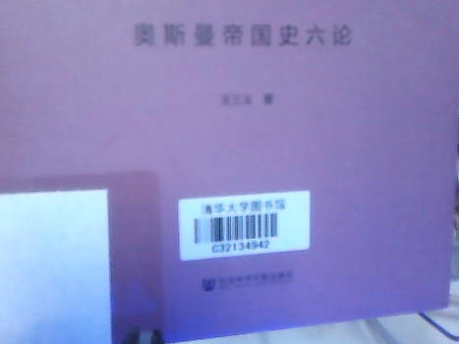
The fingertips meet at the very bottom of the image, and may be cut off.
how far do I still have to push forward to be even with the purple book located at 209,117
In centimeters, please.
about 5.2 cm
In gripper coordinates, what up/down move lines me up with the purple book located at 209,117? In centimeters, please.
2.8 cm up
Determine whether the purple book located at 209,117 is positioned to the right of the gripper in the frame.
yes
